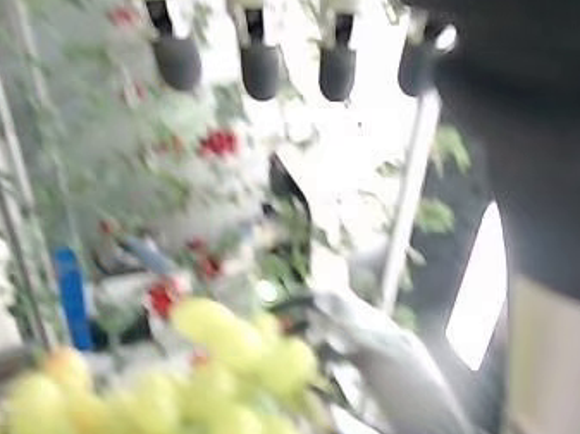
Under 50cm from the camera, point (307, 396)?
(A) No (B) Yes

(B) Yes

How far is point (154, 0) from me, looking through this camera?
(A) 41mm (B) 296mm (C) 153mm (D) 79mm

(C) 153mm

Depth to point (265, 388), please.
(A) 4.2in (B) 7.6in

(B) 7.6in

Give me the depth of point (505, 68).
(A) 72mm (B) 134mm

(A) 72mm

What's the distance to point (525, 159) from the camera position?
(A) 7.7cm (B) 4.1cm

(A) 7.7cm

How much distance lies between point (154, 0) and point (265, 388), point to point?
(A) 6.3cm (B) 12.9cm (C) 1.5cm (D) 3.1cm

(B) 12.9cm

